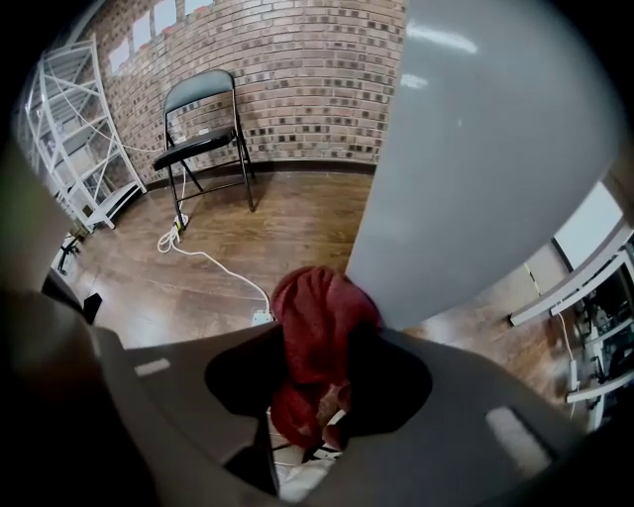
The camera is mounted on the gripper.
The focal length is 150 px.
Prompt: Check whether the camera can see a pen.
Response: nope

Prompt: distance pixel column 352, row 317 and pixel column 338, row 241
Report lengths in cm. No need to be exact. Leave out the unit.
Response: 58

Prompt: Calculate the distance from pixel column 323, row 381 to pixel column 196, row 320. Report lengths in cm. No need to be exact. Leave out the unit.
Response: 58

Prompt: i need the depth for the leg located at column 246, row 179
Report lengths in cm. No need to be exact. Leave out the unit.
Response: 71

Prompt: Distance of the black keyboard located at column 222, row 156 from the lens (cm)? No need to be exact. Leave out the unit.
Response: black keyboard not found

